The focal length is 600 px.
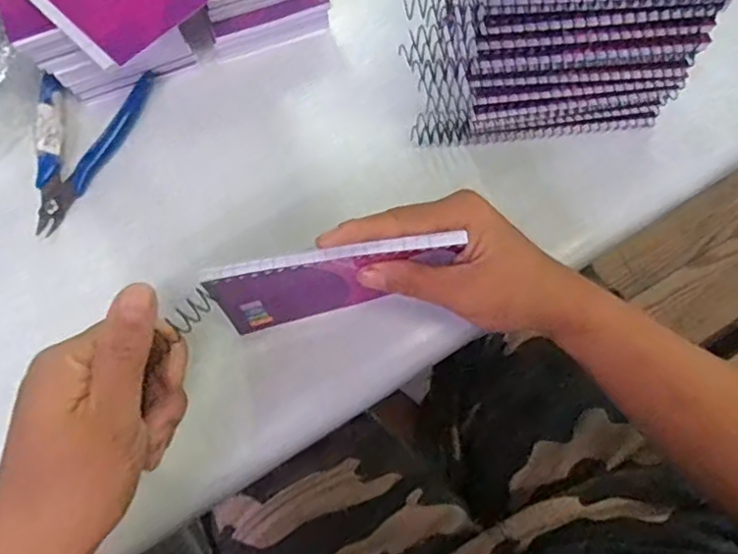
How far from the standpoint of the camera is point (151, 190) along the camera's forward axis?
38.5cm

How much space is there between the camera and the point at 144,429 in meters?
0.272

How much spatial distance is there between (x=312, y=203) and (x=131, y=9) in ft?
0.511

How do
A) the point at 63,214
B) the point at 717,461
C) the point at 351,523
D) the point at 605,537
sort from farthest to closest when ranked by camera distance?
the point at 351,523 > the point at 605,537 > the point at 63,214 > the point at 717,461

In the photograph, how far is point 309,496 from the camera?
49.1 cm

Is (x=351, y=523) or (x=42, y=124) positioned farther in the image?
(x=351, y=523)

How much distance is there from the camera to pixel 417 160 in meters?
0.384

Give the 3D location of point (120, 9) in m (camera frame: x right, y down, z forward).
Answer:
(-0.144, -0.156, 0.338)

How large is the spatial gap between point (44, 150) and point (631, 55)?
0.359 metres

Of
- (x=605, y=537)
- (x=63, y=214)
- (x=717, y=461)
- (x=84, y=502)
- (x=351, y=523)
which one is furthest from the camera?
(x=351, y=523)

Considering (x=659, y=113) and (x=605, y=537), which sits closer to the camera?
(x=659, y=113)

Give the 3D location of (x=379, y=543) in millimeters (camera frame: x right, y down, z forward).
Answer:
(9, 183, 461)

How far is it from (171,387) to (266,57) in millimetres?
236

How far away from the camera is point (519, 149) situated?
1.270 ft

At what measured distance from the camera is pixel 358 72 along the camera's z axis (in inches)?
15.63

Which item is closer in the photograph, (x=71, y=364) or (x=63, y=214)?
(x=71, y=364)

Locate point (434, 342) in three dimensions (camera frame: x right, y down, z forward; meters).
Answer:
(0.039, 0.035, 0.361)

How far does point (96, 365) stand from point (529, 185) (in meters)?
0.267

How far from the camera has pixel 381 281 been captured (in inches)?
12.39

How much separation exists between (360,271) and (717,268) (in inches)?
36.45

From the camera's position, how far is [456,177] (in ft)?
1.261

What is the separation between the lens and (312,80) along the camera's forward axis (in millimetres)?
400

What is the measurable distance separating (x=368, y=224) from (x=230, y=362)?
0.416 feet
